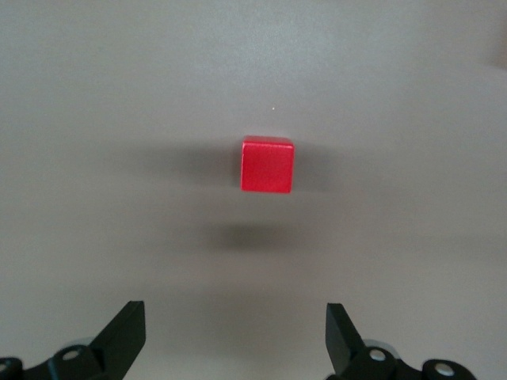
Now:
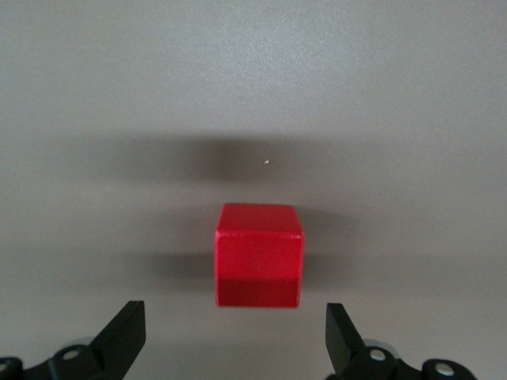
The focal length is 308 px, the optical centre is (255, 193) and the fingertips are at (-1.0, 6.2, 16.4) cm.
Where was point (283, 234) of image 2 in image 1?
[282, 146]
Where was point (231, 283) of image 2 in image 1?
[250, 174]
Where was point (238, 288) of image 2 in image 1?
[254, 178]
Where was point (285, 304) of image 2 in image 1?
[282, 189]
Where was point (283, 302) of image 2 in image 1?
[281, 188]
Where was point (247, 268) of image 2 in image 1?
[260, 166]
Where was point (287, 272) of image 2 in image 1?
[284, 169]
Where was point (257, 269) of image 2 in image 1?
[266, 167]
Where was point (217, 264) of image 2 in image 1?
[242, 163]
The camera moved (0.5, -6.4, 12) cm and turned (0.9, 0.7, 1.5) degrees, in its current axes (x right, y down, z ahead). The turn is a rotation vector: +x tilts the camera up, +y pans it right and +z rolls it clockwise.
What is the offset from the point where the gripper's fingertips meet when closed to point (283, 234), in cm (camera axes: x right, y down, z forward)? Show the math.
Same point in image 1: (282, 146)
Lens distortion: small
Without the rotation = (282, 146) rotated by (-0.9, -0.7, -1.5) degrees = (277, 150)
Disparity in y = 150 - 234 = -84 px
Pixels from centre = 150 - 193 = -43 px
Depth = (focal length × move down - pixels from centre × move ahead) / disparity = (308 × (-6.4) - (-43) × 12) / (-84) = (-1971.2 - (-516)) / (-84) = -1455.2 / (-84) = 17.3 cm
Right of the camera = (x - centre x) × depth / focal length = (283 - 255) × 17.3 / 308 = 1.6 cm
Down from the camera = (y - centre y) × depth / focal length = (234 - 193) × 17.3 / 308 = 2.3 cm
From the fingertips = (right, down, depth) - fingertips = (1.6, 2.3, 17.3) - (-1.0, 6.2, 16.4) = (2.6, -3.9, 0.9) cm
Between the fingers? no
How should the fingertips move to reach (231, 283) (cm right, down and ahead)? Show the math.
Same point in image 1: (250, 174)
Lens distortion: small
Without the rotation = (250, 174) rotated by (-0.9, -0.7, -1.5) degrees = (246, 179)
Disparity in y = 179 - 283 = -104 px
Pixels from centre = 179 - 193 = -14 px
Depth = (focal length × move down - pixels from centre × move ahead) / disparity = (308 × (-6.4) - (-14) × 12) / (-104) = (-1971.2 - (-168)) / (-104) = -1803.2 / (-104) = 17.3 cm
Right of the camera = (x - centre x) × depth / focal length = (231 - 255) × 17.3 / 308 = -1.3 cm
Down from the camera = (y - centre y) × depth / focal length = (283 - 193) × 17.3 / 308 = 5.1 cm
From the fingertips = (right, down, depth) - fingertips = (-1.3, 5.1, 17.3) - (-1.0, 6.2, 16.4) = (-0.3, -1.1, 0.9) cm
Between the fingers? maybe
